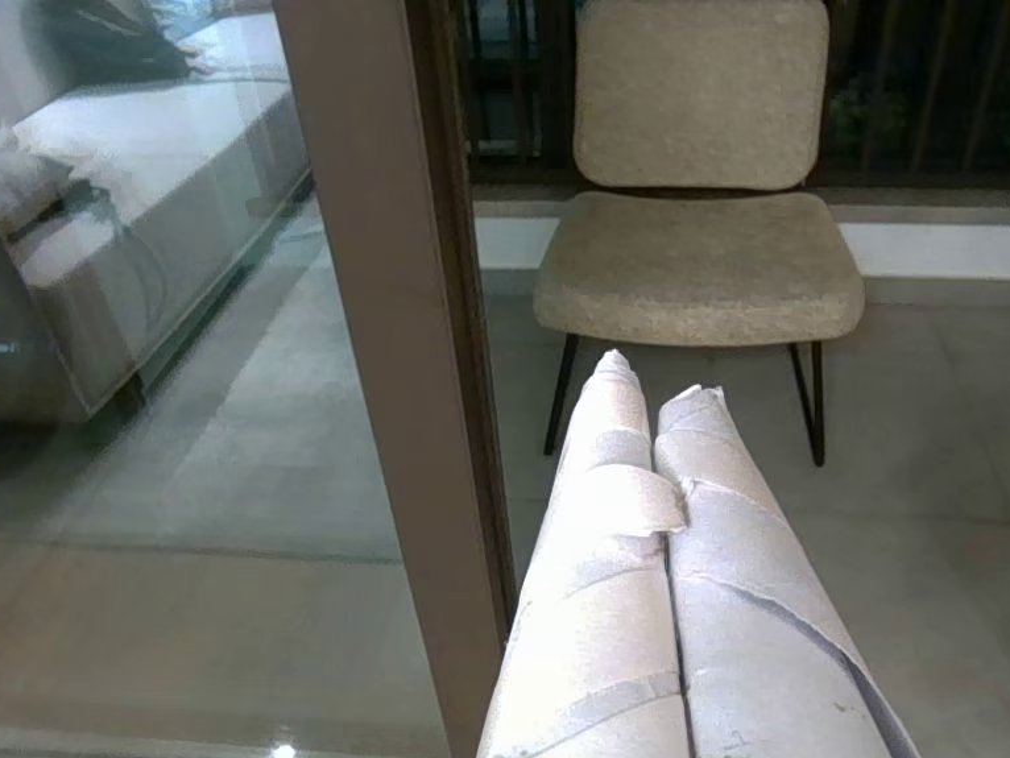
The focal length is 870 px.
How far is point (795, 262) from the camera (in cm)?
175.3
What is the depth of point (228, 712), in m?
1.143
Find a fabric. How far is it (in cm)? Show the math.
Position in the image: (665, 272)
Edges: (541, 268), (857, 270)
Apparent size = sqrt((857 - 541)**2 + (270 - 268)**2) = 316 px
Physical size ~ 63.3 cm
Distance from the camera = focal length * physical size / apparent size = 870 * 63.3 / 316 = 174.3 cm
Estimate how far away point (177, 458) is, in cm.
82.1
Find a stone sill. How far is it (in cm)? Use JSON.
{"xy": [865, 206], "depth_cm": 223.5}
